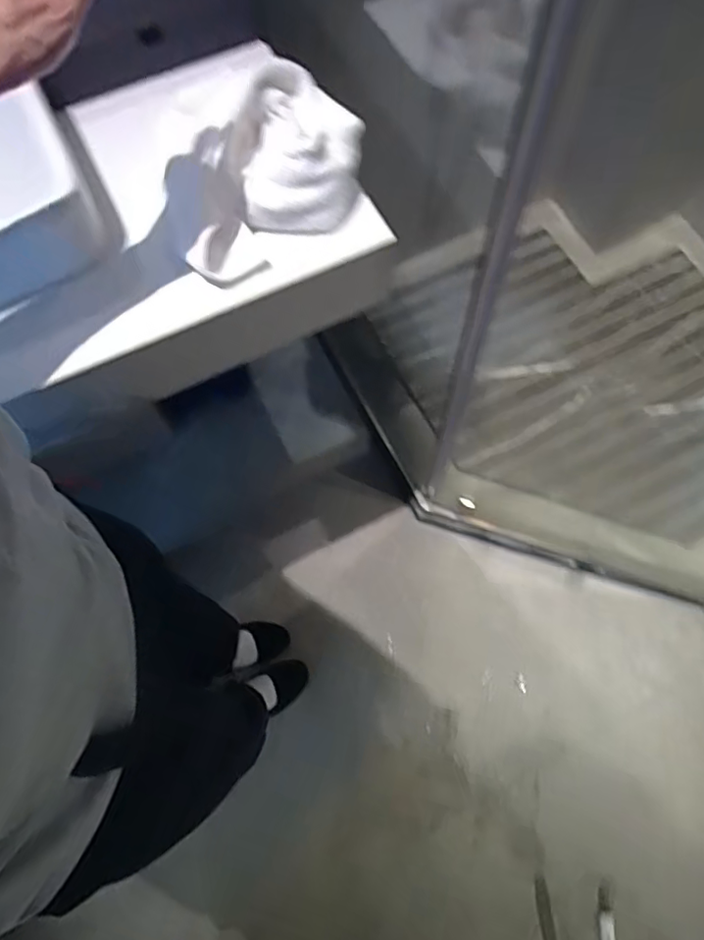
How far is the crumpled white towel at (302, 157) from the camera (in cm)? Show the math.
Edge pixels: (293, 62), (293, 234)
Physical size ≈ 17.0 cm
Size in the image = 234 - 62 = 172 px
Focal length ≈ 590 px
Depth = focal length * physical size / size in the image = 590 * 17.0 / 172 = 58.3 cm
